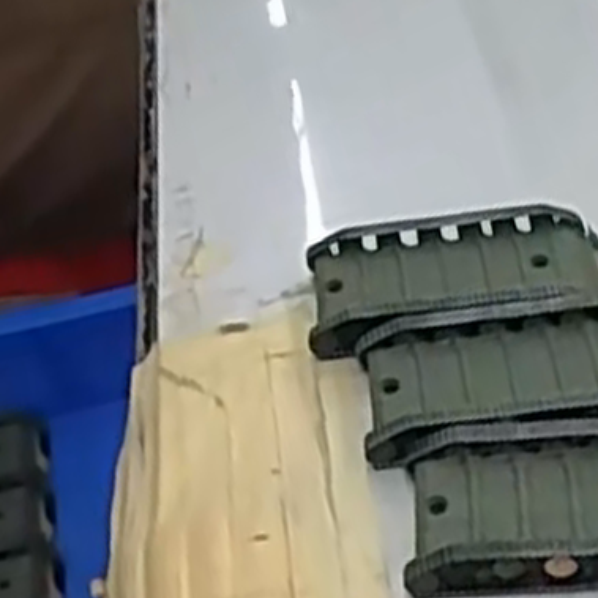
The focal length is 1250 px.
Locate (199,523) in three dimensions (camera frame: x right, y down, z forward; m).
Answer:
(-0.026, 0.060, 0.345)

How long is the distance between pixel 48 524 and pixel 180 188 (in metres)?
0.27

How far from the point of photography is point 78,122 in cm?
81.0

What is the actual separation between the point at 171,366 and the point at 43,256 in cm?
60.4

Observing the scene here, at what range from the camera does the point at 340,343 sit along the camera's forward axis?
383 millimetres

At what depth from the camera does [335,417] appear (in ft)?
1.22

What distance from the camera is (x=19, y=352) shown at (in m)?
0.69

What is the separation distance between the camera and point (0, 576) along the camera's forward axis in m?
0.63

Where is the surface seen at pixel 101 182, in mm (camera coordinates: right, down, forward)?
(-131, -78, 846)

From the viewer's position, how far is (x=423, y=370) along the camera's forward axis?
366 millimetres

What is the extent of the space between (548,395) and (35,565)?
0.37 m

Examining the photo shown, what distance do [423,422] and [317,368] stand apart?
0.165 ft

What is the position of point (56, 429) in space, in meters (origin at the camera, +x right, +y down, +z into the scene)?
(-0.136, 0.073, 0.725)

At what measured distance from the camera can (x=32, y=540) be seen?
65.2cm

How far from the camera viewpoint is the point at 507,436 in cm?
34.1

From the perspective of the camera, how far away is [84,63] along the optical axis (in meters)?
0.80

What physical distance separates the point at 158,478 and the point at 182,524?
0.079ft

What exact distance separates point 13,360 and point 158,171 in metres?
0.25
